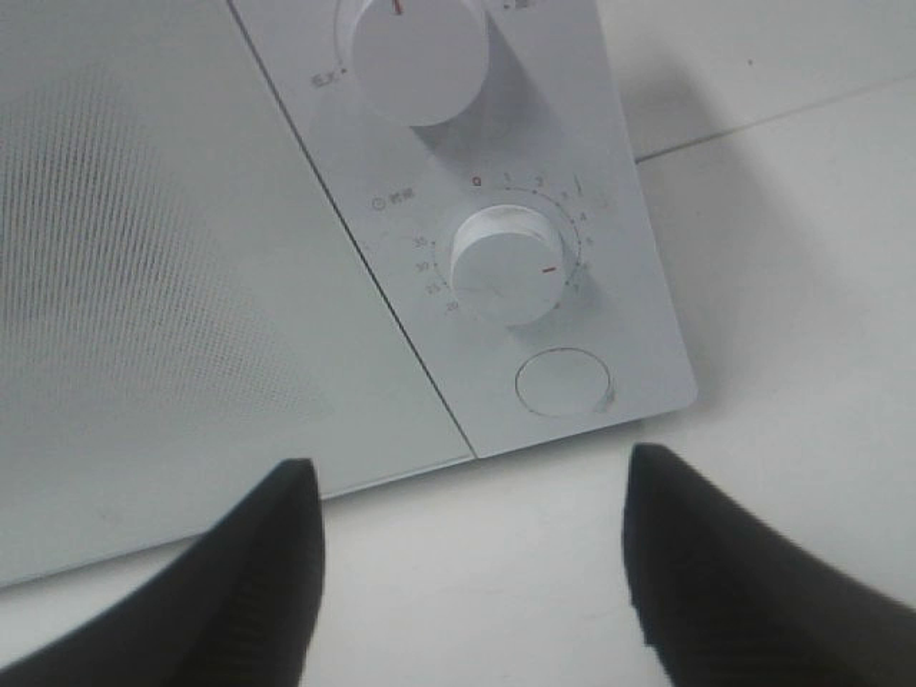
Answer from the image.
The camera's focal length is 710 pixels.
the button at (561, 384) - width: 0.035 meters.
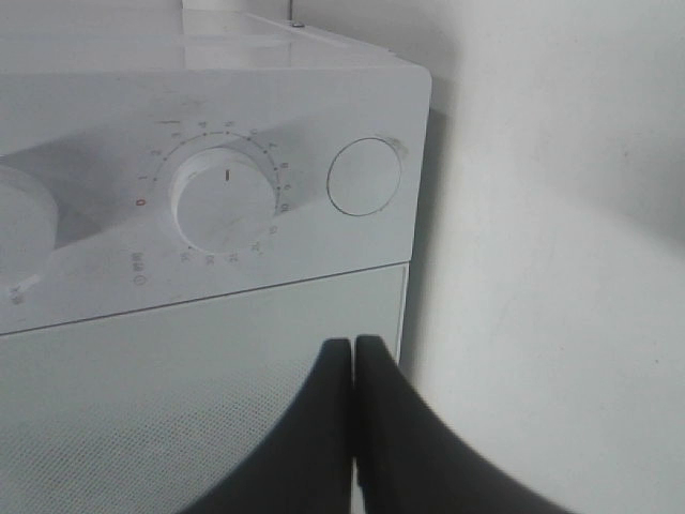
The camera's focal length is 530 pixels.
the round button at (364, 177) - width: 0.034 meters.
